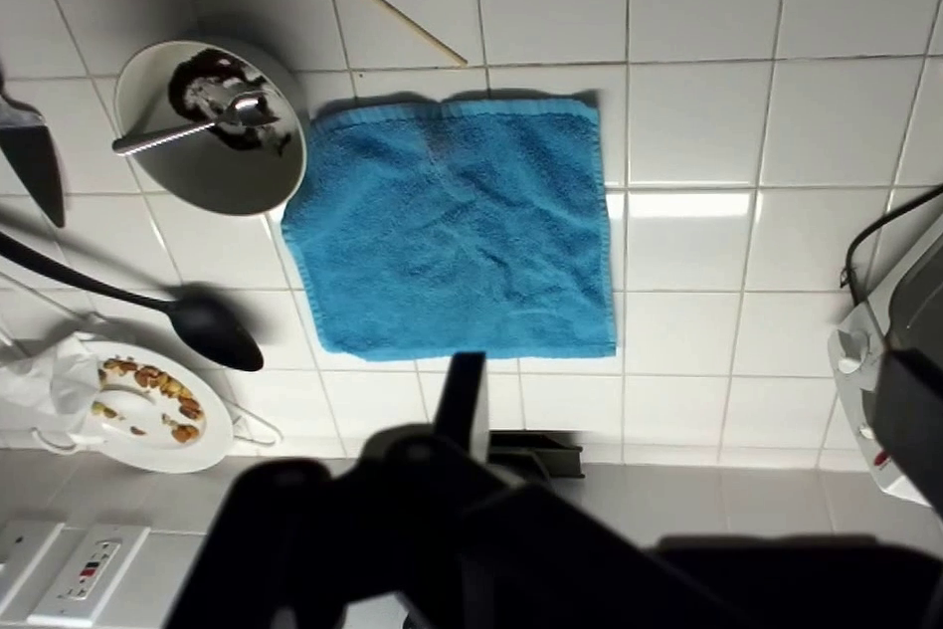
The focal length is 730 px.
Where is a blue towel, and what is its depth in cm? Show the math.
Location: (446, 224)
Edges: (284, 235), (608, 227)
Size in the image = √((608 − 284)² + (235 − 227)²) = 324 px
True size ≈ 30.1 cm
Distance = focal length × true size ÷ size in the image = 730 × 30.1 ÷ 324 = 67.8 cm
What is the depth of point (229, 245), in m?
0.71
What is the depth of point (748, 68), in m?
0.57
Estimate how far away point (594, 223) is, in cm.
65.8
